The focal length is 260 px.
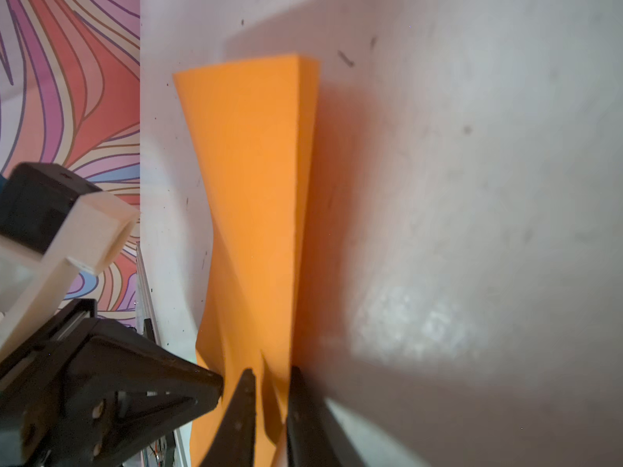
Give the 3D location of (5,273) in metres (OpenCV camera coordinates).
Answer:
(-0.146, 0.018, 0.105)

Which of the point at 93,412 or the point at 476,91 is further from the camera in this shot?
the point at 93,412

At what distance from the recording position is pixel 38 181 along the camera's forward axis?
0.097m

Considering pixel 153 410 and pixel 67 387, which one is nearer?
pixel 67 387

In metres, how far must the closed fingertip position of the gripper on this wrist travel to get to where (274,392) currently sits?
0.007

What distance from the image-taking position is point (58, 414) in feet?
0.360

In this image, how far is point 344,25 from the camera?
66 mm

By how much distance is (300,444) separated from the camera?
6.2cm

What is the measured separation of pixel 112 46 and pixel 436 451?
607 millimetres

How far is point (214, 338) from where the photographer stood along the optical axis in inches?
6.44

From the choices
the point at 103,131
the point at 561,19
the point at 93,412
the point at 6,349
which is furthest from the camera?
the point at 103,131

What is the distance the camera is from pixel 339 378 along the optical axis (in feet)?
0.265

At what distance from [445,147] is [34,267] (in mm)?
159

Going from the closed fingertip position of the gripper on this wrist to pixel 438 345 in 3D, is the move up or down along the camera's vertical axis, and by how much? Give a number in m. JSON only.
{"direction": "up", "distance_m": 0.029}

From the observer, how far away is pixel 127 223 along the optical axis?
0.120 m

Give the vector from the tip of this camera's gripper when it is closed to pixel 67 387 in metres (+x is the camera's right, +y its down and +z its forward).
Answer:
(-0.104, 0.019, 0.016)

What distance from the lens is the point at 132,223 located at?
0.124 meters

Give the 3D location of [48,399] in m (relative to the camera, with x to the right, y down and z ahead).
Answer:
(-0.115, 0.068, 0.099)

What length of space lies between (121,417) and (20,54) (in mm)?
529

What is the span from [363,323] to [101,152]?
0.587 meters

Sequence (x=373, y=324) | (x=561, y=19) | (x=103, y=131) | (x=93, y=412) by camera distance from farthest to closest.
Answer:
(x=103, y=131) → (x=93, y=412) → (x=373, y=324) → (x=561, y=19)

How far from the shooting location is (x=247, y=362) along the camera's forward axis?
0.122 m

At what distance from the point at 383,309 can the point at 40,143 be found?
0.609m

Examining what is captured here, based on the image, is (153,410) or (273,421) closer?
(273,421)

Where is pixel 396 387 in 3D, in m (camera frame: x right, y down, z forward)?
(0.020, 0.034, 0.066)

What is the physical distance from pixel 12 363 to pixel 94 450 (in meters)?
0.060

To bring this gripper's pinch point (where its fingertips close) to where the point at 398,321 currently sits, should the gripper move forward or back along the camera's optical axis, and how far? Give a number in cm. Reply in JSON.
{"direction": "back", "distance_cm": 3.0}
